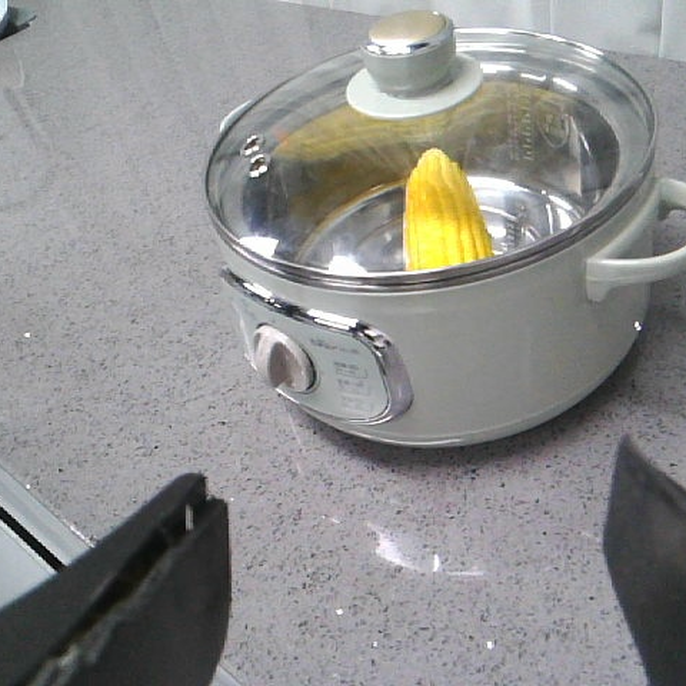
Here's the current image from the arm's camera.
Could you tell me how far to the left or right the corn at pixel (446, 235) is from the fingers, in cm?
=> Right 2.2 centimeters
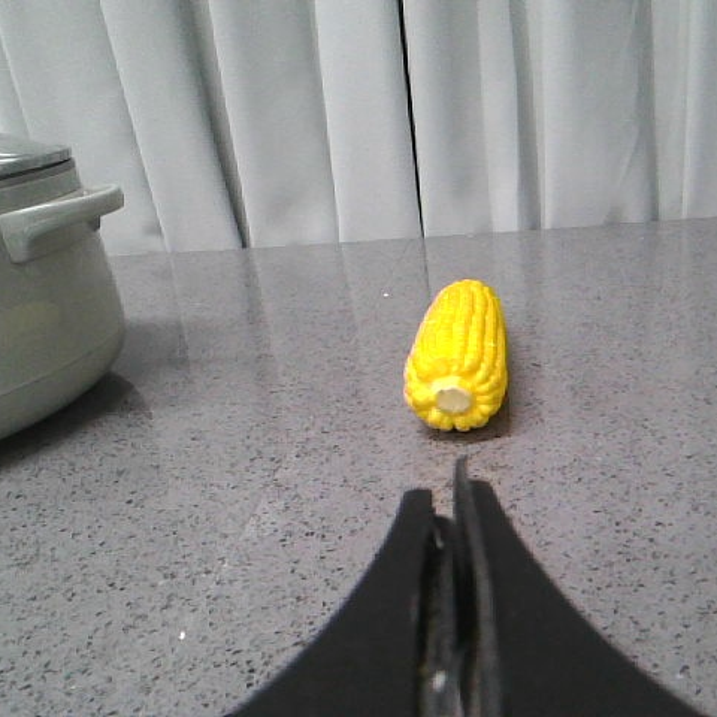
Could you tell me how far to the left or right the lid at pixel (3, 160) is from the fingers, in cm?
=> Left 22.2 centimeters
